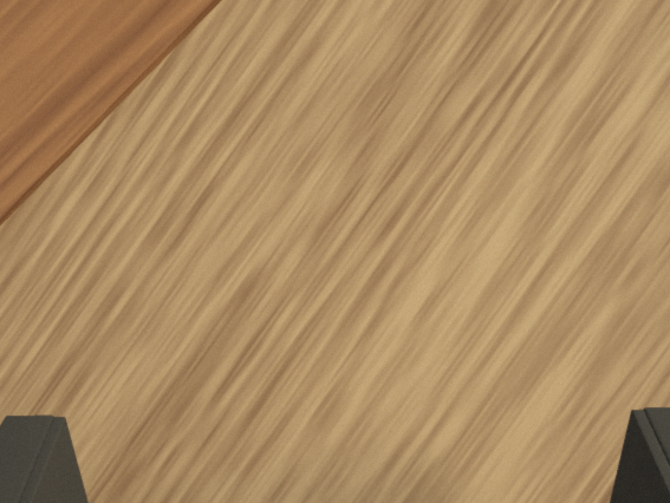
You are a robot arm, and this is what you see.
**From the camera, how far is the surface at (325, 31) in centimetres?**
14.6

**From where this photo was taken, how far away is the surface at (37, 383) in centimetres?**
14.7

**Could you estimate how far the surface at (486, 324) is from the camera in centimetres?**
13.9

**Find the distance between the surface at (589, 389) and the camera. Report lengths in centimetres.**
13.7

**The surface at (239, 194) is how far from the camera in centimetres?**
14.6

**If I'm looking through this camera, how far away is the surface at (31, 165) in centimetres?**
14.8

